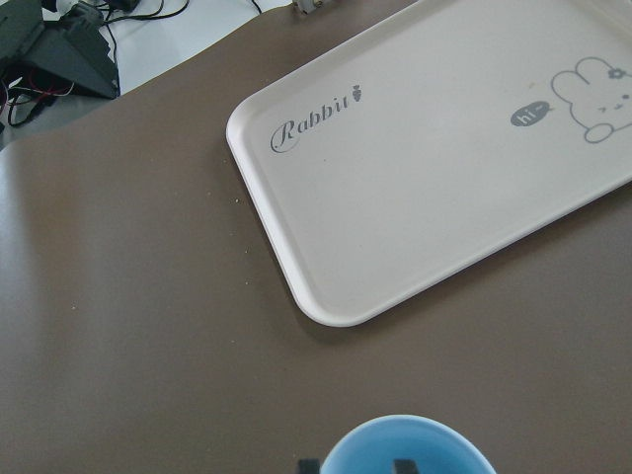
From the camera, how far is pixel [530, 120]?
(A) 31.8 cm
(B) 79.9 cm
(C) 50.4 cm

A

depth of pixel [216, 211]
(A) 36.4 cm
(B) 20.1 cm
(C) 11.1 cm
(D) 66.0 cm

A

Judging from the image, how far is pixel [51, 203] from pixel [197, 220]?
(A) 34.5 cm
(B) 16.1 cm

B

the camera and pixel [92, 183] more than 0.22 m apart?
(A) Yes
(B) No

A

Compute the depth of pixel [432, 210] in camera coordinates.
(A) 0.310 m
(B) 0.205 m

A

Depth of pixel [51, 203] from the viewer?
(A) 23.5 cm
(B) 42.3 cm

B

